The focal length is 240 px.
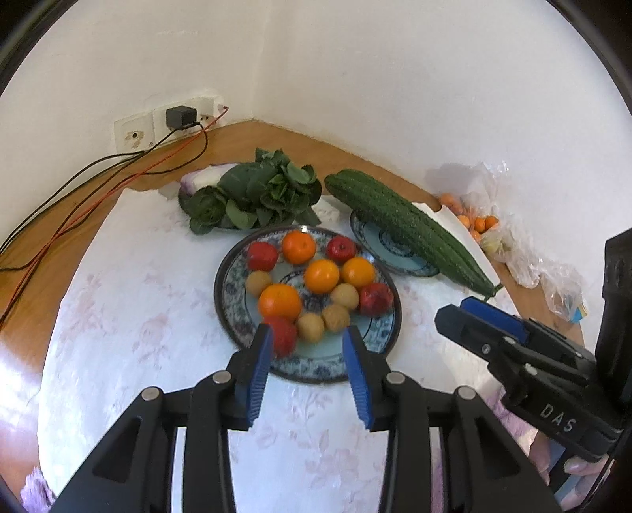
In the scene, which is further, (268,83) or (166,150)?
(268,83)

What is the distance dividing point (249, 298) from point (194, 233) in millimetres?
100

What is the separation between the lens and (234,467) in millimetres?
121

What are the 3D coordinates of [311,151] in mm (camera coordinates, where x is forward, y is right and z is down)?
(504, 12, -269)

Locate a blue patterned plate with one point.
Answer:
(367,339)

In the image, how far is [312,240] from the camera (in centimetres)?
24.2

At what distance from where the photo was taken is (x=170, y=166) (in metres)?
0.359

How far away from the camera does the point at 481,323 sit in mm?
103

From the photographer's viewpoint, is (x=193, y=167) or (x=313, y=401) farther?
(x=193, y=167)

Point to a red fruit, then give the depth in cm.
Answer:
[285, 336], 16.9 cm

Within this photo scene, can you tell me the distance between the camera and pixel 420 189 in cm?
50.5

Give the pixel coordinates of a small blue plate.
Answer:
(395, 257)

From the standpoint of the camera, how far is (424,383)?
0.630 feet

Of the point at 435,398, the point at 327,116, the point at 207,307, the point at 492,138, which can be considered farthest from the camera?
the point at 327,116

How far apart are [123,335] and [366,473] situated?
230 mm

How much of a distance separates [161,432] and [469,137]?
0.606 m

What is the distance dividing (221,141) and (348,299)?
465mm

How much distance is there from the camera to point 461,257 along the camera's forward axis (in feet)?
0.884

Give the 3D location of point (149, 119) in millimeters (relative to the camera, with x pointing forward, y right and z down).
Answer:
(342, -316, -304)

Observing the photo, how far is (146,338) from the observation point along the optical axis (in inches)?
6.59
